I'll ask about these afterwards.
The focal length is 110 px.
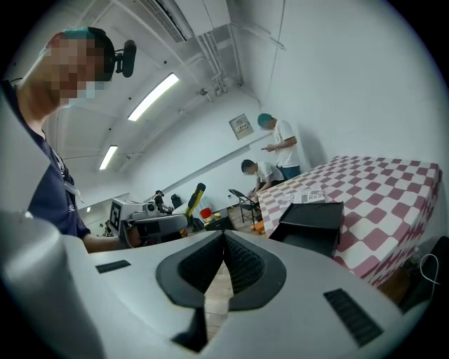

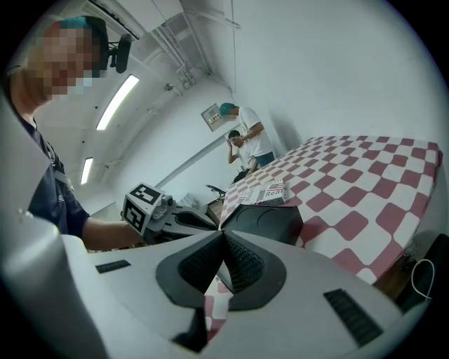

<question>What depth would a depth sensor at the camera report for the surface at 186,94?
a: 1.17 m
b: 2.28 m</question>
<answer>b</answer>
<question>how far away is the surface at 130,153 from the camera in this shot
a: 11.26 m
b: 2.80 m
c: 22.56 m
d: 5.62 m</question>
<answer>b</answer>
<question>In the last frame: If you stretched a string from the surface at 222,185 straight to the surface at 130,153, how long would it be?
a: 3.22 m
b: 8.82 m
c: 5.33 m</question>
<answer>a</answer>
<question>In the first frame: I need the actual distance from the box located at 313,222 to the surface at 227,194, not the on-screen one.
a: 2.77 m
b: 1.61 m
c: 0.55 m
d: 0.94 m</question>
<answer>a</answer>
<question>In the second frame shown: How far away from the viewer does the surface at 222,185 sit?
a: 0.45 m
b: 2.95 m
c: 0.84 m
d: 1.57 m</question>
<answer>b</answer>
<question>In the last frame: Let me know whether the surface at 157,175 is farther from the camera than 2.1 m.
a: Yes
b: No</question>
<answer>a</answer>
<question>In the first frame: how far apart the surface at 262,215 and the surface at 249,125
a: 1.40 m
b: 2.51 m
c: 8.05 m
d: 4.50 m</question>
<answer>b</answer>
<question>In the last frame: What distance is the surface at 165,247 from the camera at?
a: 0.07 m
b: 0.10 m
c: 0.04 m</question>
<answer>a</answer>
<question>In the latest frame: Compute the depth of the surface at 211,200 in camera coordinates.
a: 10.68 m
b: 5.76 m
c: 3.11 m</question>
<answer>c</answer>
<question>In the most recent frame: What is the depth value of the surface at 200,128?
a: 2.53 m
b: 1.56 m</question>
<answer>a</answer>
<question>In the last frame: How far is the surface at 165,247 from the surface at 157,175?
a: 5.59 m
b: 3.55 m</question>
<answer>b</answer>
